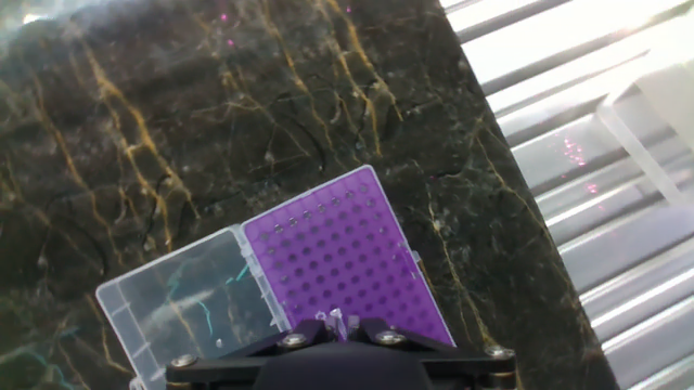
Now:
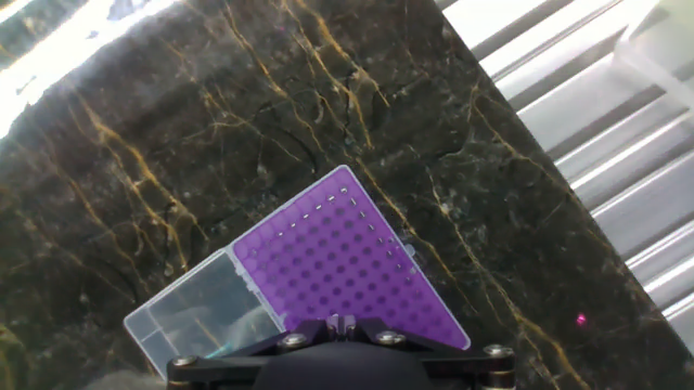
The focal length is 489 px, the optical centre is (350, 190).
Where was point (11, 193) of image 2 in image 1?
out of view
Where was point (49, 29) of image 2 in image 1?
out of view
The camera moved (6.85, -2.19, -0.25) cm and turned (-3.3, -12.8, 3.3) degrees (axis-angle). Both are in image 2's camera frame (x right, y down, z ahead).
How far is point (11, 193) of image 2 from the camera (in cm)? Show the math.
Match in image 1: out of view, so can't triangulate
Depth by eye ≈ 33.0 cm
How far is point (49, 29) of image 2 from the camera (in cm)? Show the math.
Match in image 1: out of view, so can't triangulate
Depth by eye ≈ 32.5 cm
